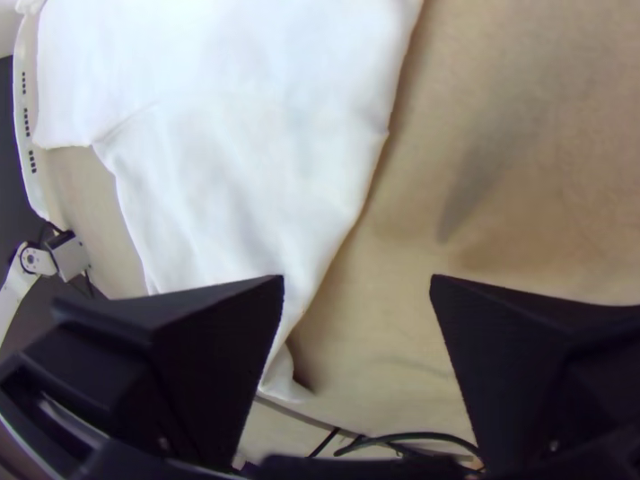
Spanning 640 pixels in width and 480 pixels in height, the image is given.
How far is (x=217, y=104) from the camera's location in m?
0.131

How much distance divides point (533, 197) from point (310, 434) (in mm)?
316

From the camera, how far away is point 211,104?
133 mm

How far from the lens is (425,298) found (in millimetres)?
132

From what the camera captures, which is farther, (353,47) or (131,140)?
(131,140)

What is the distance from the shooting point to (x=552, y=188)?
0.084 m

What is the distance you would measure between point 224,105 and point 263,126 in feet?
0.082

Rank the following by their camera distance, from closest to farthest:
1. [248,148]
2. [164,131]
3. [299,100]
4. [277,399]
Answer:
1. [299,100]
2. [248,148]
3. [164,131]
4. [277,399]

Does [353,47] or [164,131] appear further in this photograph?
[164,131]

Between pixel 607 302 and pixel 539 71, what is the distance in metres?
0.104

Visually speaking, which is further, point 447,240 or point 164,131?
point 164,131

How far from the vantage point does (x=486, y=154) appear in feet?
0.297

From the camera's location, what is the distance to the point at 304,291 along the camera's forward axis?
0.505 feet

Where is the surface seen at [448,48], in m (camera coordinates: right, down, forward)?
(0.040, -0.062, 0.079)

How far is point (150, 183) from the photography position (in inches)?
7.28

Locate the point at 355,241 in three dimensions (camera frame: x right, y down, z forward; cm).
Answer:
(1.6, 0.1, 13.4)

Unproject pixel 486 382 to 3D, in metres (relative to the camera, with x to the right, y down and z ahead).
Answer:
(0.041, 0.039, 0.065)

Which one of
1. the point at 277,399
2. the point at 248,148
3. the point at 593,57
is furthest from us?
the point at 277,399

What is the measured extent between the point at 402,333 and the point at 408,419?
0.097 meters

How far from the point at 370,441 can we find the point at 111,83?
1.182 feet

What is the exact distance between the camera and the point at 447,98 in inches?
3.46

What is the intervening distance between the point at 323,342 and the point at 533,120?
0.160 meters

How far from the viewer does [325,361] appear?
19.2cm
